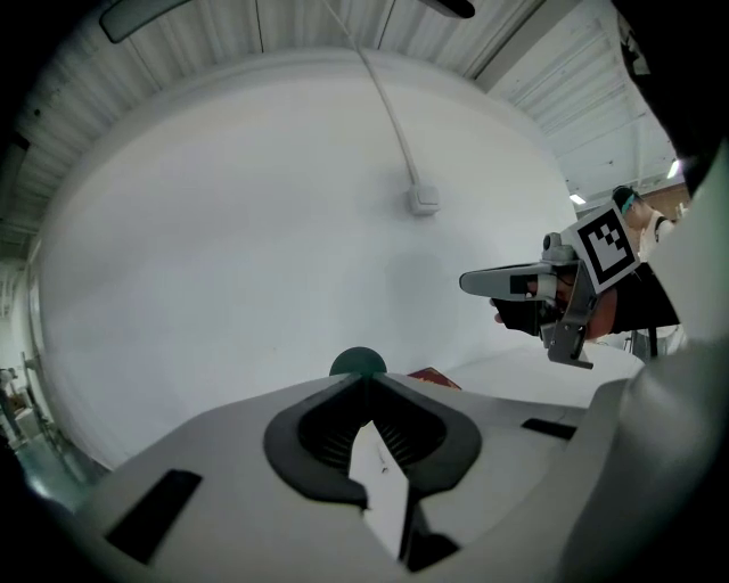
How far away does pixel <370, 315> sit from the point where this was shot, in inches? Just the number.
18.9
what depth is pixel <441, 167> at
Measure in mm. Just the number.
544
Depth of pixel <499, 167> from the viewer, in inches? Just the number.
24.9
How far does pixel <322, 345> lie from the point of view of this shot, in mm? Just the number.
449
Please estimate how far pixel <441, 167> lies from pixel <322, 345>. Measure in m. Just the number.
0.748
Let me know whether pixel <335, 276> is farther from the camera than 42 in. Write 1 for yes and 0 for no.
0
